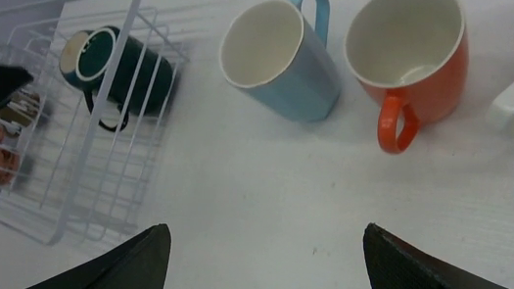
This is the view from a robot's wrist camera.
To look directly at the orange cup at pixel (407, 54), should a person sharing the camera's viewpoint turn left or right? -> Right
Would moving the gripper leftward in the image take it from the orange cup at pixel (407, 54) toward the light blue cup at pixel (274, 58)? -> Yes
